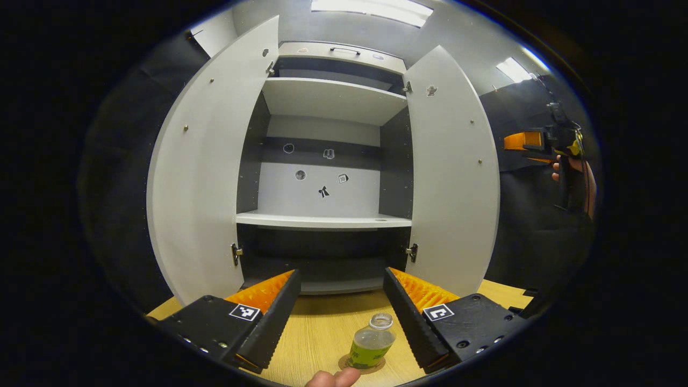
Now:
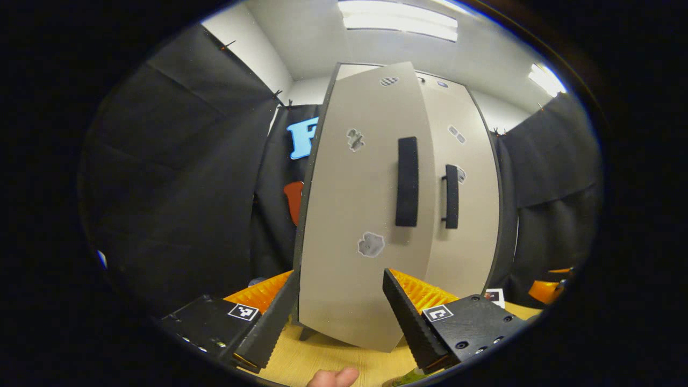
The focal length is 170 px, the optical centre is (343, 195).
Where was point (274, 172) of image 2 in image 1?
hidden
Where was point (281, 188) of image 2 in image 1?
hidden
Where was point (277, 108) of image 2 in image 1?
hidden
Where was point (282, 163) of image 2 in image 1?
hidden
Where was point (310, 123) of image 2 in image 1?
hidden
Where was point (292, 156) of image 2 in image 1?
hidden
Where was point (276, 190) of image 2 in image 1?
hidden
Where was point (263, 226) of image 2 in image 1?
hidden
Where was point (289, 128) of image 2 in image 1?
hidden
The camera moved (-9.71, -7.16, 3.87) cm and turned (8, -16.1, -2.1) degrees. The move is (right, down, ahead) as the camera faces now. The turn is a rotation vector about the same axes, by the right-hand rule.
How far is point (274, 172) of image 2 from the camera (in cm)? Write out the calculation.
Match in image 1: hidden, so can't triangulate
Depth by eye ≈ 106.4 cm
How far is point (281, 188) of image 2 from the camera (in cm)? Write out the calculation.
Match in image 1: hidden, so can't triangulate
Depth by eye ≈ 103.6 cm
